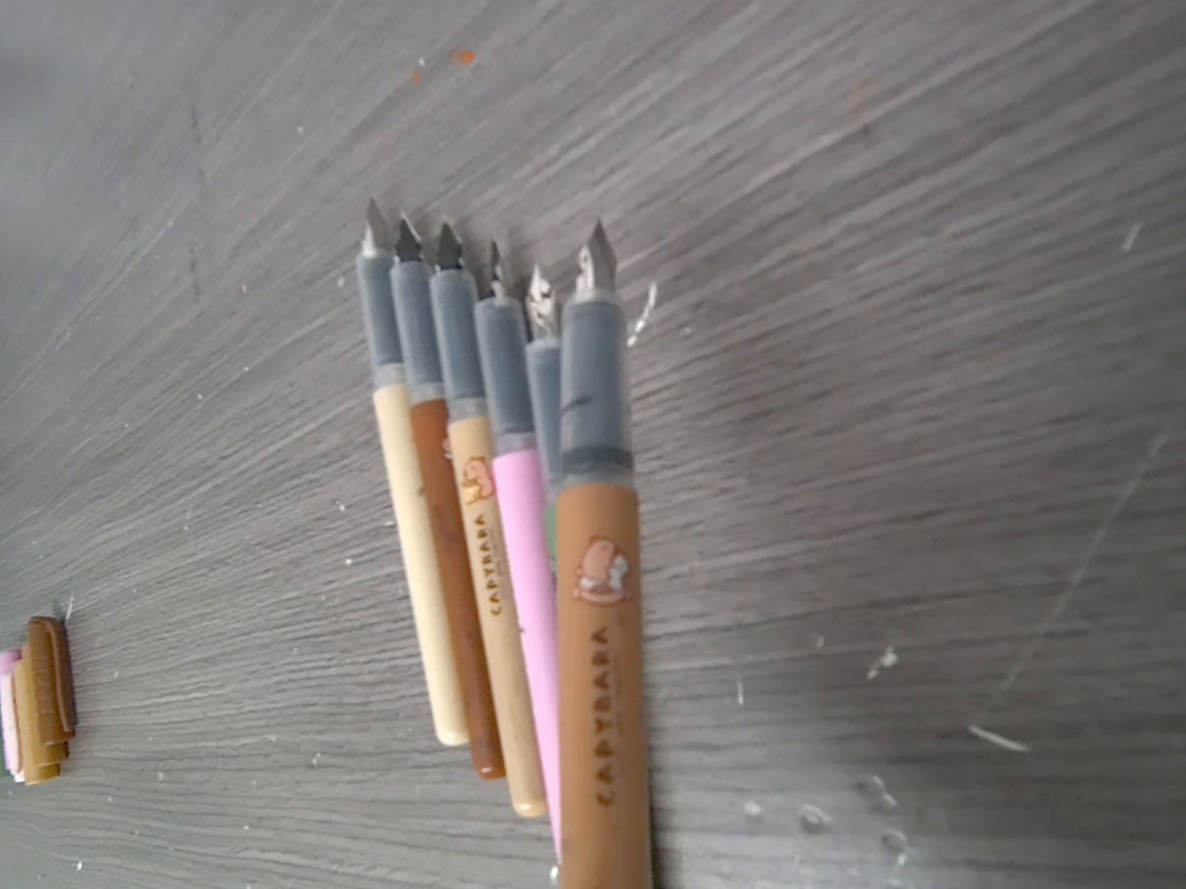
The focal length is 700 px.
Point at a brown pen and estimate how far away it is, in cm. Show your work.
Position in the image: (410, 277)
Edges: (400, 218), (485, 778)
Size in pixels = √((485 − 400)² + (778 − 218)²) = 566 px
Actual size ≈ 13.1 cm
Distance = focal length × actual size ÷ size in pixels = 700 × 13.1 ÷ 566 = 16.2 cm
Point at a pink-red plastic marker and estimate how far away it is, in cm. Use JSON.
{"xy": [500, 315], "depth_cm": 15.0}
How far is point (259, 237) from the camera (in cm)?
22.8
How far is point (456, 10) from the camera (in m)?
0.167
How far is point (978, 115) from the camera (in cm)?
10.1
